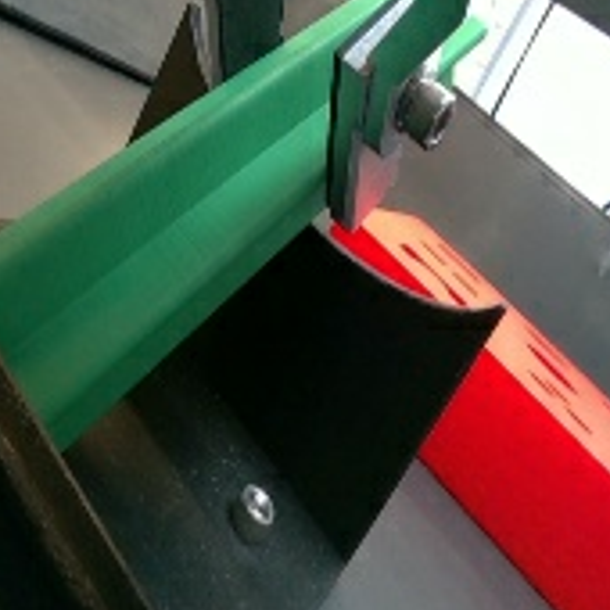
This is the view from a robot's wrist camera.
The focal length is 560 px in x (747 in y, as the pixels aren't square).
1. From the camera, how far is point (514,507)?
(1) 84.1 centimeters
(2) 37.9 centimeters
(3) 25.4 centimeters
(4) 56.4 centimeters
(3) 25.4 centimeters
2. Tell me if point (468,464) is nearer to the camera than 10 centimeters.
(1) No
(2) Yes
(1) No
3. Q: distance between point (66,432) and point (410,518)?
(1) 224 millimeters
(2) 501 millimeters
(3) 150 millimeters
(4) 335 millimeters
(3) 150 millimeters
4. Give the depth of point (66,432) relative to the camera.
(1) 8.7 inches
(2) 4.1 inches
(2) 4.1 inches
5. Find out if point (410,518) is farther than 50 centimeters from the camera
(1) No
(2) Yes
(1) No
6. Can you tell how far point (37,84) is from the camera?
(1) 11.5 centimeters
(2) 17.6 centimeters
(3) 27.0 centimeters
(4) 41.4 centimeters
(3) 27.0 centimeters
